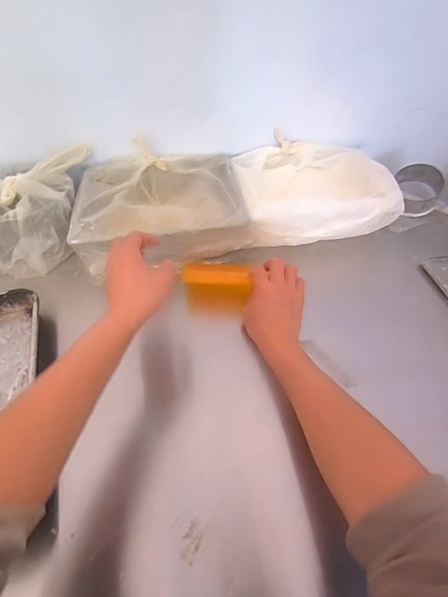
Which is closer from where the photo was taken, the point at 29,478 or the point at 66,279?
the point at 29,478

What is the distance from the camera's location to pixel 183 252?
63.7cm

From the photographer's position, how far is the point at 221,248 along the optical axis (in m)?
0.64

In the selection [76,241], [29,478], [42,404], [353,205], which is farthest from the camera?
[353,205]

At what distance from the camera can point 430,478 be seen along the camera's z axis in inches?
11.58

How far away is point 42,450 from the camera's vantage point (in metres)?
0.27

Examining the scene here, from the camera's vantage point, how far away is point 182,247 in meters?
0.63

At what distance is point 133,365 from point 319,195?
50.6cm

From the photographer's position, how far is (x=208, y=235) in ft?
1.97

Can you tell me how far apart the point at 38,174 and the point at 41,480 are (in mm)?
572

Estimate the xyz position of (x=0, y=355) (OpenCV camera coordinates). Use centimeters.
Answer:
(-36.6, 9.3, 53.6)

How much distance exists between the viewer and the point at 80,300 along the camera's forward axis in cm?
63.4

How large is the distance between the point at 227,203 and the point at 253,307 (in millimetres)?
220

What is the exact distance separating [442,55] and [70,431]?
132.5cm

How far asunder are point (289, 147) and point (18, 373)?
0.70 meters

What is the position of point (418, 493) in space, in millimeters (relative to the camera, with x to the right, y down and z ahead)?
(168, 169, 282)

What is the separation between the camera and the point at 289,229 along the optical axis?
64.6cm

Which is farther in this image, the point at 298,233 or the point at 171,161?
the point at 171,161

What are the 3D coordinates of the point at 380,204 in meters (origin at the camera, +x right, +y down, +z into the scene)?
(0.299, -0.180, 0.627)

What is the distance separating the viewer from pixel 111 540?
523mm

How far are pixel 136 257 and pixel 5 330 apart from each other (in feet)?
1.04

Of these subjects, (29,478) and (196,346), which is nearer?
(29,478)

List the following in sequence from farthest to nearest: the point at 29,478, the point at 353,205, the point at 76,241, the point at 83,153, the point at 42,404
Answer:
the point at 83,153
the point at 353,205
the point at 76,241
the point at 42,404
the point at 29,478
